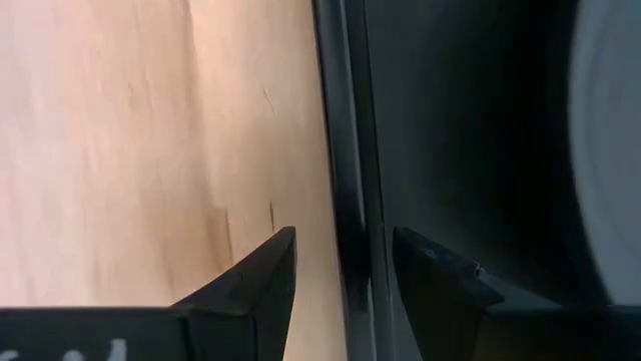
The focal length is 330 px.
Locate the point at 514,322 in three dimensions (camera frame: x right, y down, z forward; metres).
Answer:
(0.032, 0.023, 0.052)

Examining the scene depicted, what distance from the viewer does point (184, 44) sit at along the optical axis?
0.332 ft

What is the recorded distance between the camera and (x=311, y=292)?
113 mm

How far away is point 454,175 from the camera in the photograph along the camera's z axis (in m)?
0.114

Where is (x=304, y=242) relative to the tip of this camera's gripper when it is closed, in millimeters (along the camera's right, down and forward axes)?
(-15, 2, 2)

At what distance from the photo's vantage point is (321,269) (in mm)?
112

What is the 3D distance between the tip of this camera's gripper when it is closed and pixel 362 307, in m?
0.027

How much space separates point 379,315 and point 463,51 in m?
0.096

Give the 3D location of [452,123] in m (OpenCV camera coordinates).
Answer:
(0.046, -0.020, 0.113)

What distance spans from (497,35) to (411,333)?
108 millimetres

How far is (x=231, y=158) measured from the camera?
106mm

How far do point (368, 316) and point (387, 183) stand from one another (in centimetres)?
4.8

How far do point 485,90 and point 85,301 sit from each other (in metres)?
0.151

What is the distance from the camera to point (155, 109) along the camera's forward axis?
0.102 meters

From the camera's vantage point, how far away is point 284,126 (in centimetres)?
10.7

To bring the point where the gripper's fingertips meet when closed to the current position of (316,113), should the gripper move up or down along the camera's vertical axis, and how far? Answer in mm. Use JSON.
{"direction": "up", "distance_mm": 41}

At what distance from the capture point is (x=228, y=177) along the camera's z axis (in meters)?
0.106

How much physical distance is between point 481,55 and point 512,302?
3.37 inches

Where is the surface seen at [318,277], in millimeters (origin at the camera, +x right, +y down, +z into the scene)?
(0, 33, 113)

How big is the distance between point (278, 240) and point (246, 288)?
2.7cm

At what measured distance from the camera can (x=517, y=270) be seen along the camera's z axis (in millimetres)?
119

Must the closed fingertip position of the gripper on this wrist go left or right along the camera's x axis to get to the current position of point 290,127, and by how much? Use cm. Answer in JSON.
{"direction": "left", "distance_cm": 2.0}
